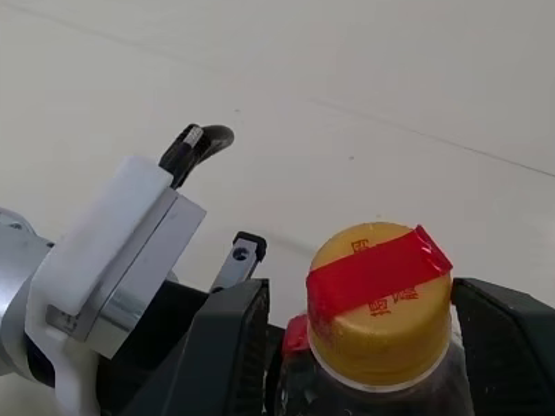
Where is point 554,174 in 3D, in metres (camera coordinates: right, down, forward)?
(0.176, -0.021, 0.336)

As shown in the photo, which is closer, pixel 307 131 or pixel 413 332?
pixel 413 332

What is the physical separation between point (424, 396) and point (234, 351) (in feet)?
0.182

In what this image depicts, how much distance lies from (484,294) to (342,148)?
0.299m

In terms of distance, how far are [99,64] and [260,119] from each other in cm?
17.0

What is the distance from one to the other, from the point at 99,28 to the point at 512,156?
0.384 metres

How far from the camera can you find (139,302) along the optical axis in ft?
0.527

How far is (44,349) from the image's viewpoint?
0.179 m

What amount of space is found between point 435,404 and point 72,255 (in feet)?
0.362

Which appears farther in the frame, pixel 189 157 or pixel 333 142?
pixel 333 142

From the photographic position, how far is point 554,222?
12.29 inches

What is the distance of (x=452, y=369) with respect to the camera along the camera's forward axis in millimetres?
111

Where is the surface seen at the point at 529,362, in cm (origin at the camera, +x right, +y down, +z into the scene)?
(3.3, 2.0, 6.7)

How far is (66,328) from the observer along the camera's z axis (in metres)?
0.167

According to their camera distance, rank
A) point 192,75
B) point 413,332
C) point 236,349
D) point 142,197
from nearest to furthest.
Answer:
point 236,349 < point 413,332 < point 142,197 < point 192,75

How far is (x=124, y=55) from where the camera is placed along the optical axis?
1.598ft

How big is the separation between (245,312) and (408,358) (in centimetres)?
3.5

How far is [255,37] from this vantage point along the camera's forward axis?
47.5cm

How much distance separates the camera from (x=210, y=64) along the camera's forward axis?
1.513ft

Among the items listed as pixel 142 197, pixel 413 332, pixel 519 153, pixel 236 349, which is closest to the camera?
pixel 236 349

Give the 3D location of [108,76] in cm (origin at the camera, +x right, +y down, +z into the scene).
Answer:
(-14.1, -11.0, 47.2)

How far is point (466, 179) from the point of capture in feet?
1.135

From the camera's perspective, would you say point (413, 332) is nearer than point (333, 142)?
Yes
